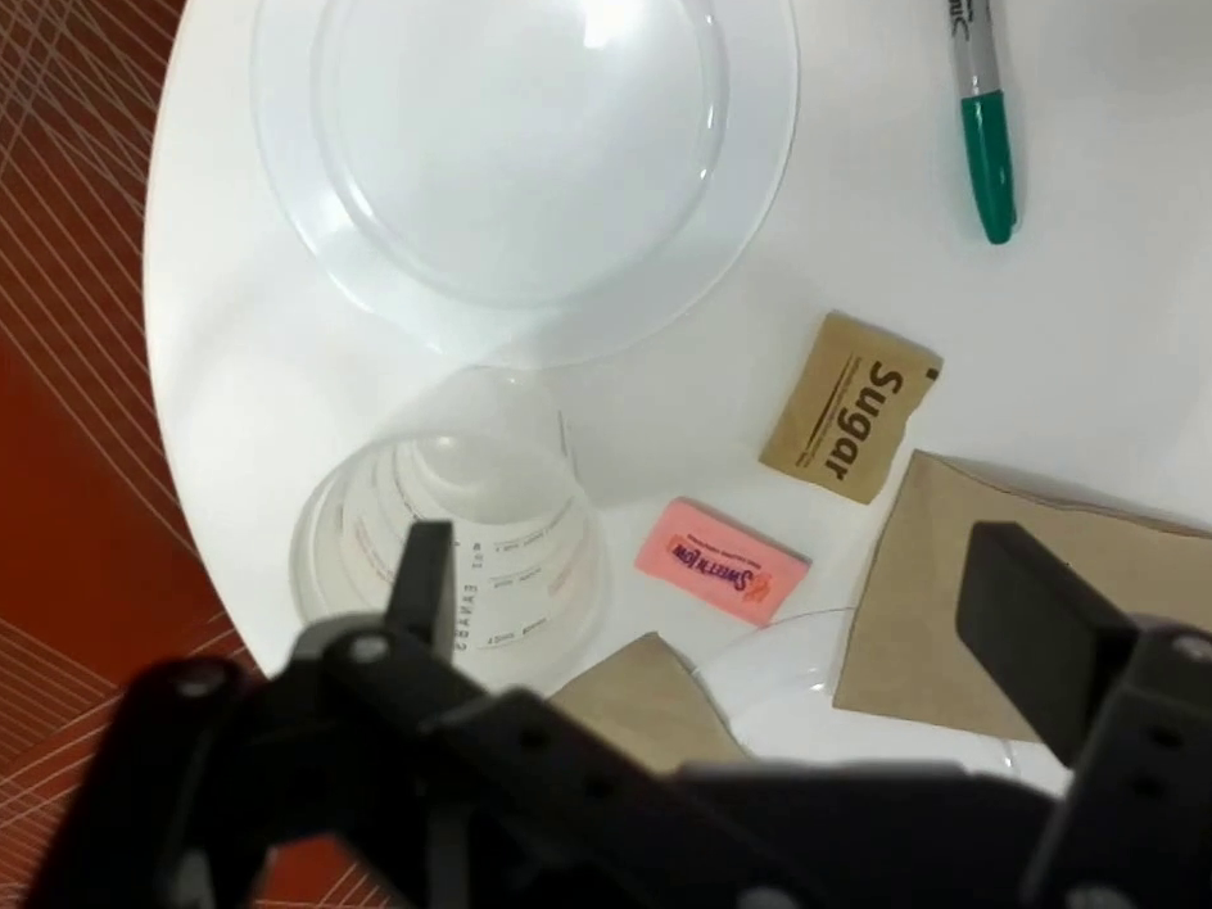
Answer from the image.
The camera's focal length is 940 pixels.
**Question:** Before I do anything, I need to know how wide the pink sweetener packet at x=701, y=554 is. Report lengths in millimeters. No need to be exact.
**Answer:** 33

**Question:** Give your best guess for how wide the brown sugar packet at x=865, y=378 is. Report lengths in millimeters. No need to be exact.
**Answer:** 45

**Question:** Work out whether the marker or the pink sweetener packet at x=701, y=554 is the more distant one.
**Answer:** pink sweetener packet

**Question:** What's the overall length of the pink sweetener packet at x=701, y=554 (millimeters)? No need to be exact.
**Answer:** 61

